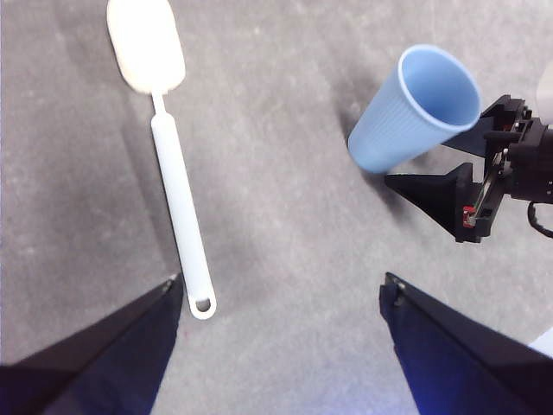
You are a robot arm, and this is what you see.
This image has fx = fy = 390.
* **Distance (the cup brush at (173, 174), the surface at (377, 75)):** 286 millimetres
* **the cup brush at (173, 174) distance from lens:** 312 millimetres
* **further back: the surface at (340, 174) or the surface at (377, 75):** the surface at (377, 75)
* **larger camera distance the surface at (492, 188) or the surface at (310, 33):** the surface at (310, 33)
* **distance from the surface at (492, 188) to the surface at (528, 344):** 195 millimetres
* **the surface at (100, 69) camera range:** 347 millimetres
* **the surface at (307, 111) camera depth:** 411 millimetres
